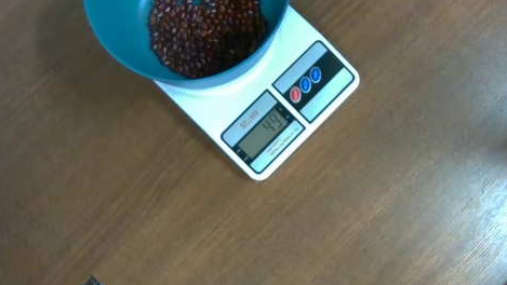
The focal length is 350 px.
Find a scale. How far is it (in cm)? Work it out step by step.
Location: (258, 113)
Edge pixels: (207, 134), (314, 28)
Span in the image = √((314 - 207)² + (134 - 28)²) = 151 px
Real span ≈ 15.4 cm
Depth = focal length × real span / span in the image = 350 × 15.4 / 151 = 35.7 cm
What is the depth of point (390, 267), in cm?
35.6
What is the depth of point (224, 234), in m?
0.362
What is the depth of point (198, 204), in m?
0.365
